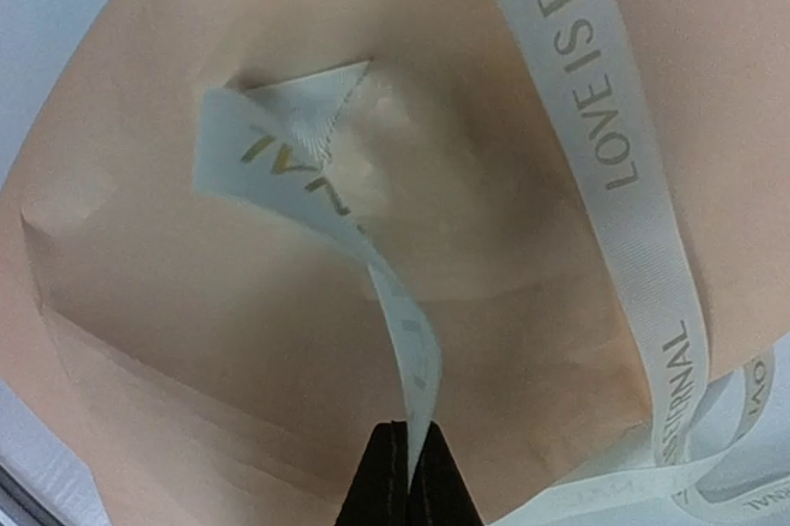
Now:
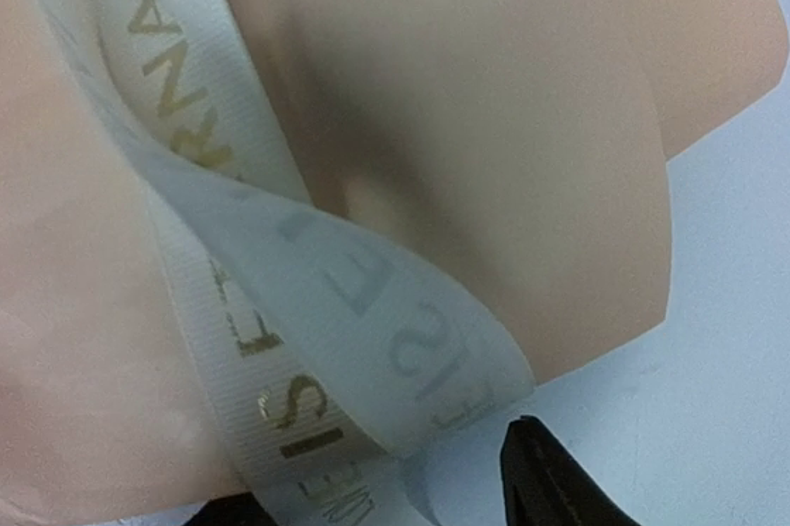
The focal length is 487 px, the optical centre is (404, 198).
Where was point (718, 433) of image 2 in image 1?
out of view
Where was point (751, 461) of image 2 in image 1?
out of view
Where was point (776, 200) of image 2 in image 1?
out of view
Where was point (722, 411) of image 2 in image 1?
out of view
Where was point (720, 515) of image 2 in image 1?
out of view
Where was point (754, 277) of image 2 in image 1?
out of view
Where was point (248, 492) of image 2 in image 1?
on the gripper
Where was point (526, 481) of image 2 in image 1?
on the gripper
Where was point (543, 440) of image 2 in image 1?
on the gripper
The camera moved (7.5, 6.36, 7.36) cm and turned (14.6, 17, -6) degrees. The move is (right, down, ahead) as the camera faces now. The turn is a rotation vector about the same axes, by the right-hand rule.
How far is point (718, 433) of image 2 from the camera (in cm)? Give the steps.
In image 1: out of view, so can't triangulate
Estimated depth ≈ 15.6 cm
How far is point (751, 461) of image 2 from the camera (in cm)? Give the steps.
In image 1: out of view, so can't triangulate
Estimated depth ≈ 16.5 cm
